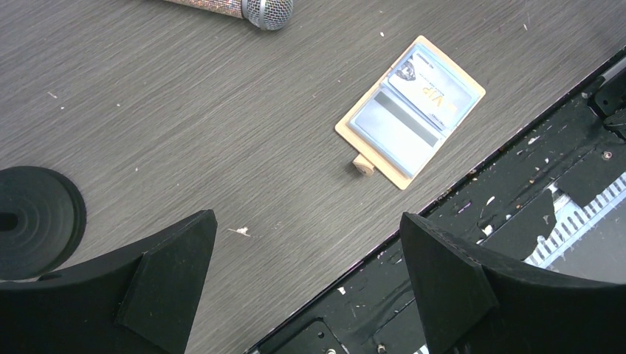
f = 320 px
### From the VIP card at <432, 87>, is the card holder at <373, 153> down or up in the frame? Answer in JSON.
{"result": "down"}

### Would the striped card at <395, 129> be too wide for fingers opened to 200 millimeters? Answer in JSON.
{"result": false}

